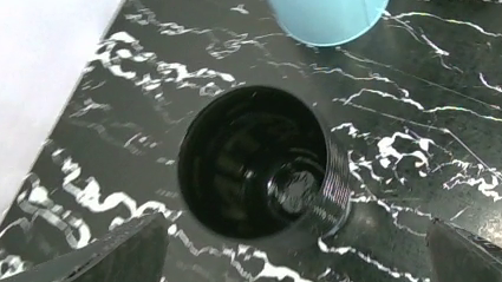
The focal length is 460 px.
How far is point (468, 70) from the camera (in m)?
0.370
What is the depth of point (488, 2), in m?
0.377
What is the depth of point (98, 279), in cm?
10.1
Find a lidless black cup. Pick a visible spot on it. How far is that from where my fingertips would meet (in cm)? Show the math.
Where the fingertips would meet: pixel (298, 231), depth ~ 14.9 cm
Lidless black cup: pixel (263, 170), depth ~ 32.9 cm
Forward = object depth - fingertip depth = 32.9 - 14.9 = 18.0 cm
Right of the fingertips ~ -2.7 cm
Down from the fingertips ~ -2.0 cm
Distance = sqrt(forward**2 + right**2 + down**2) = sqrt(18.0**2 + (-2.7)**2 + (-2.0)**2) = 18.3 cm
